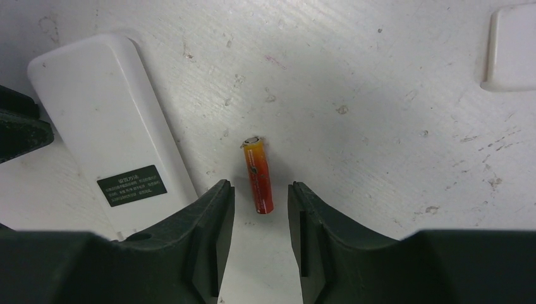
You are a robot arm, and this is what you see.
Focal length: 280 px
Operator: Cropping steadily from the right border, which object starts losing pixels first: the reddish battery at 253,147 or the black label at 136,185?
Robot: the reddish battery
Operator: If one person said the black label at 136,185 is left of the reddish battery at 253,147 and another said the reddish battery at 253,147 is left of the black label at 136,185, which claim would be wrong, the first claim or the second claim?
Robot: the second claim
